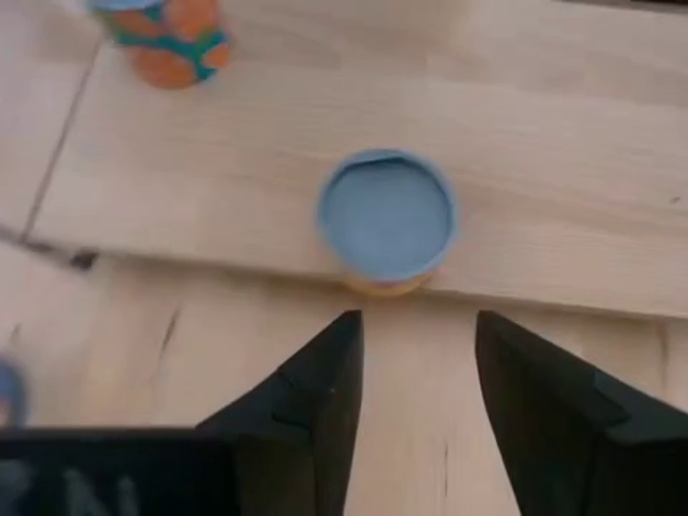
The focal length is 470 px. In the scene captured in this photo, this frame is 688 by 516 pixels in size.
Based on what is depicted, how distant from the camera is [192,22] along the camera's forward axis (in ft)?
0.801

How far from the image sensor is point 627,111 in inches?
10.12

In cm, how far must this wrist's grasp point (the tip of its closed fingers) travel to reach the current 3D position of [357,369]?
2.5

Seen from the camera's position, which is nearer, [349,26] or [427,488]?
[427,488]

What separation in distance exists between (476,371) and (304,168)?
0.149 m

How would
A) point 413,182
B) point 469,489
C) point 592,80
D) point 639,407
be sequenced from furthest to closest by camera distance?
point 592,80, point 469,489, point 413,182, point 639,407

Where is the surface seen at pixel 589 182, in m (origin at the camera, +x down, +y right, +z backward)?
(-0.041, 0.136, -0.244)

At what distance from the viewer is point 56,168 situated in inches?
10.21

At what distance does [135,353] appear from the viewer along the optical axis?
10.72 inches

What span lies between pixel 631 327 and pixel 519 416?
0.761ft

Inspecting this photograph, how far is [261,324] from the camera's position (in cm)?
27.4

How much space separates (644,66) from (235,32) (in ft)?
0.817

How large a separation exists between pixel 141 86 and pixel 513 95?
0.712 ft

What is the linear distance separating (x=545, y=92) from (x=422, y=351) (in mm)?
168

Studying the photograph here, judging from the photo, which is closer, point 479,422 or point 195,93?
point 479,422

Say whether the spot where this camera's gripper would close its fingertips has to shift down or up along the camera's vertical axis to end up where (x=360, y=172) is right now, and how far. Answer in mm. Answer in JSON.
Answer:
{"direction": "up", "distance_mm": 57}

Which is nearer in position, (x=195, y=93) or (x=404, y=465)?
(x=404, y=465)

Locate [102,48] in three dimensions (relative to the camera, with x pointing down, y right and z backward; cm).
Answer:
(-12.5, -14.3, -28.5)

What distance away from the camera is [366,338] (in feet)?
0.880

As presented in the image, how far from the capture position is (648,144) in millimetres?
250

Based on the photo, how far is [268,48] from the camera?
0.278 meters

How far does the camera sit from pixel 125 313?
28.0 centimetres

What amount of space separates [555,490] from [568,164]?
0.729 feet

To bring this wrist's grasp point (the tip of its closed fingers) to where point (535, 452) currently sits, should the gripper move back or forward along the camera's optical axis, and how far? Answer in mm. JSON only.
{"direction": "back", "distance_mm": 36}

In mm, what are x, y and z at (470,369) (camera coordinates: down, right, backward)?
(64, 73, -260)

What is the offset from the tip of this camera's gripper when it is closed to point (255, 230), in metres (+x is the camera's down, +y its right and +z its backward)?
(-0.033, -0.064, -0.137)

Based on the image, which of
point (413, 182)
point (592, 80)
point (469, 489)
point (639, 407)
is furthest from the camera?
point (592, 80)
